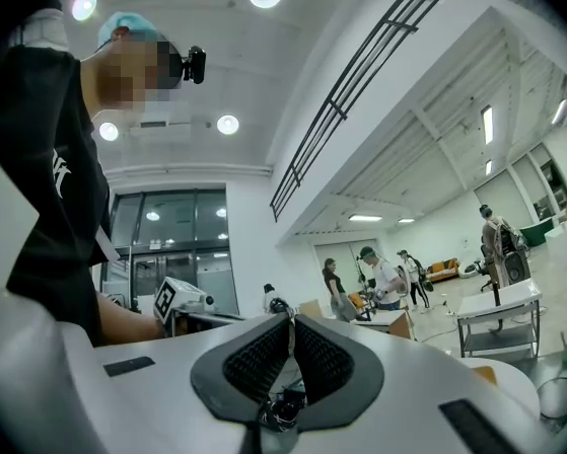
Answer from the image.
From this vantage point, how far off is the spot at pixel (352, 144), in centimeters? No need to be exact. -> I'd say 162 centimeters.
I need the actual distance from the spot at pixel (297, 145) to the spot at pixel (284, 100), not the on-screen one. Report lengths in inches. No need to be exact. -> roughly 49 inches
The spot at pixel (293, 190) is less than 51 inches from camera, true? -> Nope.
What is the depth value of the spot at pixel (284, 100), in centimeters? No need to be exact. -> About 311 centimeters from the camera.
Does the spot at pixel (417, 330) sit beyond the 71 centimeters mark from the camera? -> Yep.
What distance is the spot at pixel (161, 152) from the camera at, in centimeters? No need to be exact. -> Its depth is about 336 centimeters.
